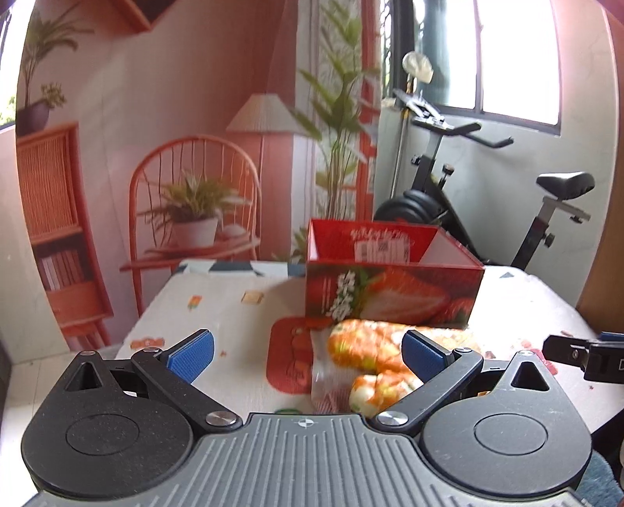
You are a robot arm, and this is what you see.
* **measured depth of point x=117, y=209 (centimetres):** 67.8
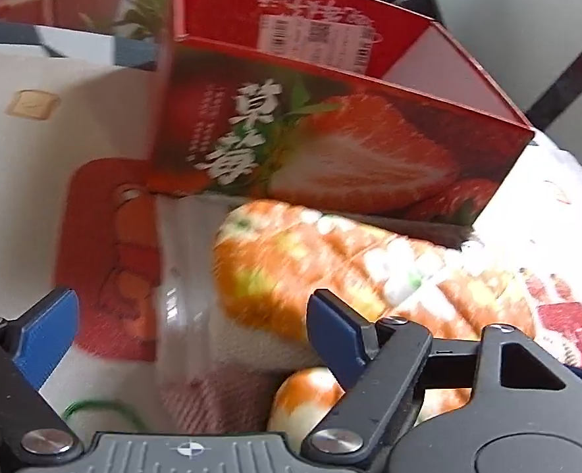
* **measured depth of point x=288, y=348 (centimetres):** 24.3
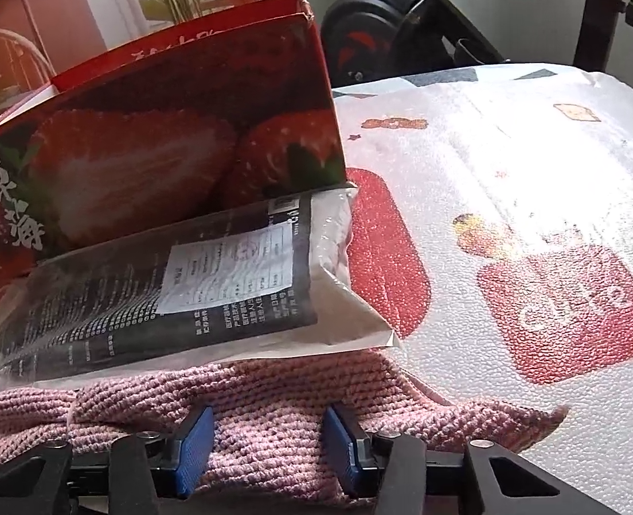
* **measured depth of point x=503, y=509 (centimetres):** 5.8
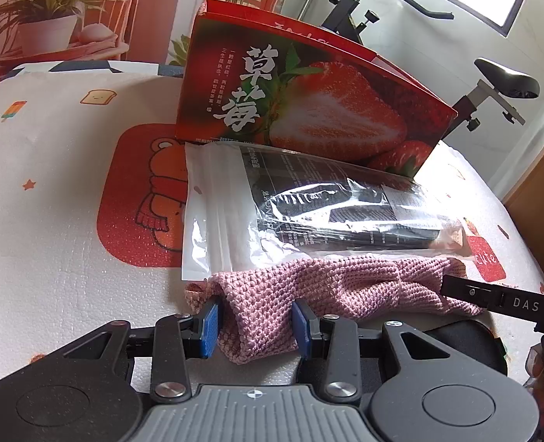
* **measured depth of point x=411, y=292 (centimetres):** 19.3
